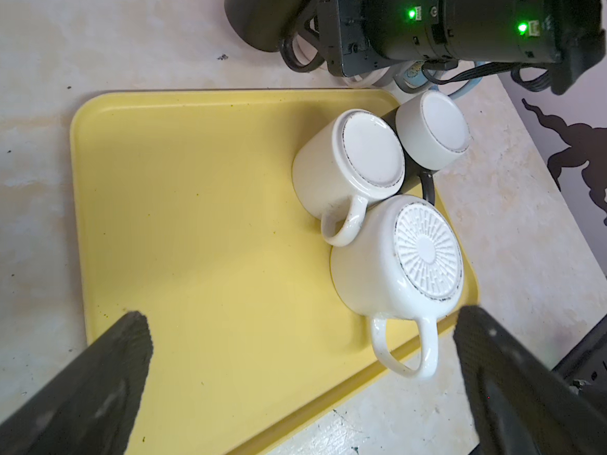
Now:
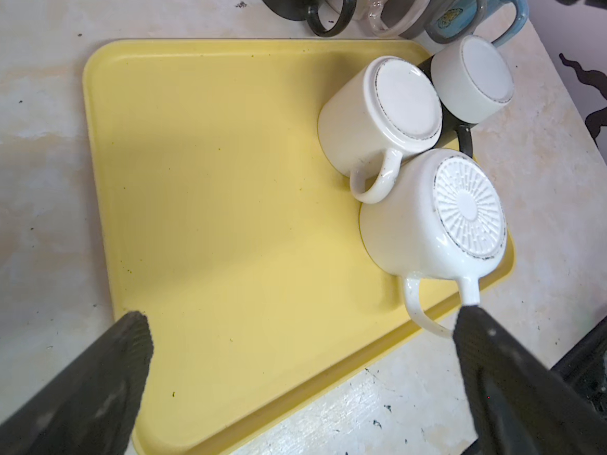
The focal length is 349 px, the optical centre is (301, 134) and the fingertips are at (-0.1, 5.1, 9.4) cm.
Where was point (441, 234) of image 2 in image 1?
[401, 277]
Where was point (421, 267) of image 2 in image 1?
[386, 308]
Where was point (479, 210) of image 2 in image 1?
[437, 254]
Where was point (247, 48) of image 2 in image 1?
[227, 98]
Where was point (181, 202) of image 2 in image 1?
[159, 245]
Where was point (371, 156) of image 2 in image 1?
[340, 201]
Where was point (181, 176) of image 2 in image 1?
[160, 221]
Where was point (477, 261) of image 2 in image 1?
[435, 302]
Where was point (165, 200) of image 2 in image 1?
[143, 244]
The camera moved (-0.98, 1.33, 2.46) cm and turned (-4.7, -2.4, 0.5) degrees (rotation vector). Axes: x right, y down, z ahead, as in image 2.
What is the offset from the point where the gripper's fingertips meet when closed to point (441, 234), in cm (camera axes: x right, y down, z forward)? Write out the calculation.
Match in image 1: (401, 277)
Lens distortion: small
Without the rotation = (401, 277) rotated by (4.7, 2.4, -0.5) degrees = (415, 245)
Parallax in x = 415 - 441 = -26 px
Pixels from centre = 415 - 301 = 114 px
Depth = (focal length · move right - pixels from centre · move ahead) / parallax = (349 · (-0.98) - 114 · 2.46) / (-26) = (-342.02 - 280.44) / (-26) = -622.46 / (-26) = 23.9 cm
Right of the camera ≈ 9.6 cm
Down from the camera ≈ 6.4 cm
From the fingertips = (right, down, depth) - fingertips = (9.6, 6.4, 23.9) - (-0.1, 5.1, 9.4) = (9.7, 1.3, 14.5) cm
If I closed now, would that point be between the fingertips? no
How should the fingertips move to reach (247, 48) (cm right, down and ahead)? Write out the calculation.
Match in image 1: (227, 98)
Lens distortion: small, but non-square pixels can throw off triangulation
Depth by eye ≈ 32.6 cm
Right of the camera ≈ -5.1 cm
Down from the camera ≈ -7.5 cm
From the fingertips = (right, down, depth) - fingertips = (-5.1, -7.5, 32.6) - (-0.1, 5.1, 9.4) = (-5.0, -12.6, 23.2) cm
If I closed now, would that point be between the fingertips? no
